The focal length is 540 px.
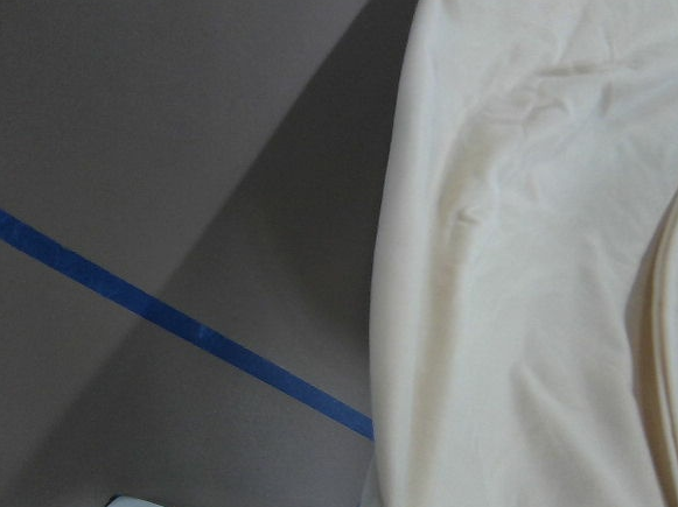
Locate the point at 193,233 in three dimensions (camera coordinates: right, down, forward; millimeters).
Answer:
(-64, -9, 239)

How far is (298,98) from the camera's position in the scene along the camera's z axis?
242mm

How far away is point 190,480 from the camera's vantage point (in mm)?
263

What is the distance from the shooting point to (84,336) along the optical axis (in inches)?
9.12

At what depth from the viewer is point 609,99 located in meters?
0.296

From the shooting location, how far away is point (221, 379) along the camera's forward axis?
257 millimetres

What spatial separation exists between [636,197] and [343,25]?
20.8cm

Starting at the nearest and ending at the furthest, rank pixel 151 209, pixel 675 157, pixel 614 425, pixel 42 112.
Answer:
pixel 42 112 < pixel 151 209 < pixel 614 425 < pixel 675 157

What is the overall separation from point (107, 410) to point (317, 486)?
117 mm

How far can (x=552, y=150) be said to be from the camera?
0.288 meters

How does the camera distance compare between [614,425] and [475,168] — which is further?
[614,425]

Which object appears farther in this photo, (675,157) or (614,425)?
(675,157)

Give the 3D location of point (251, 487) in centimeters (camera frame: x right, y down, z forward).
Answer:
(-4.5, 12.0, 27.5)

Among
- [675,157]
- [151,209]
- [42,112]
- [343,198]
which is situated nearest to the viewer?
[42,112]

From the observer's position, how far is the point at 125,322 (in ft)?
0.778

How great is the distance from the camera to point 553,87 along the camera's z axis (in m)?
0.280

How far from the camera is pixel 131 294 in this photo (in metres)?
0.236

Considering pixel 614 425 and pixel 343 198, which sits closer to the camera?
pixel 343 198

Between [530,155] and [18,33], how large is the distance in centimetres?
23.2

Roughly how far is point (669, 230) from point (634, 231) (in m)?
0.026

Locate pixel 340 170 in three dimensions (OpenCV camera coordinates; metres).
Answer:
(0.001, -0.039, 0.255)

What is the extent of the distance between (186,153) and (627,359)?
0.908 ft
